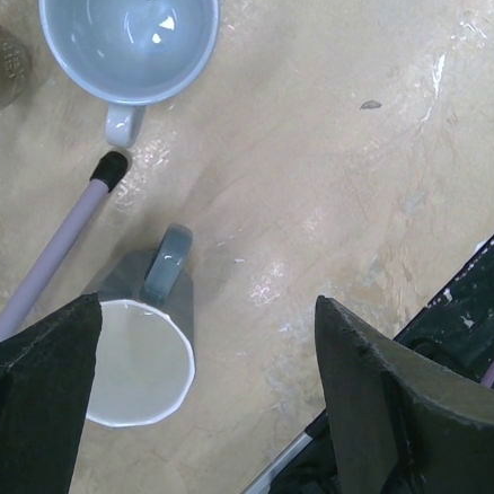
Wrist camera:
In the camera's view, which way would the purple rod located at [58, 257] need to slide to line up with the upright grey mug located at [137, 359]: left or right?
right
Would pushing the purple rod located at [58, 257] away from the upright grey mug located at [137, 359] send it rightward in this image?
no
